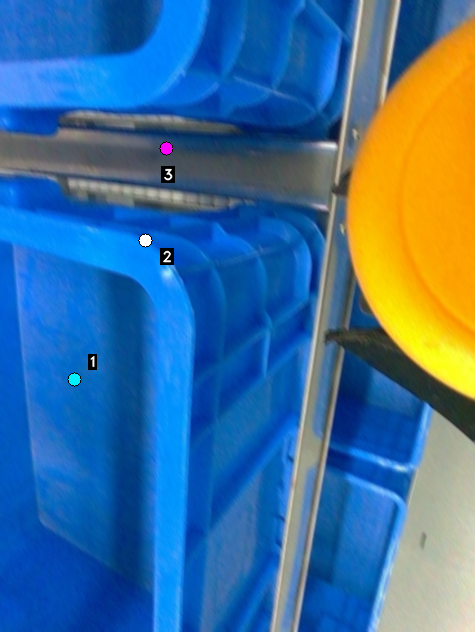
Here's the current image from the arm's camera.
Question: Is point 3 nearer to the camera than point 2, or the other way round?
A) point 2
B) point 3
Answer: A)

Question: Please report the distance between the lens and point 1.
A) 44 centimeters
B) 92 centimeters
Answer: A)

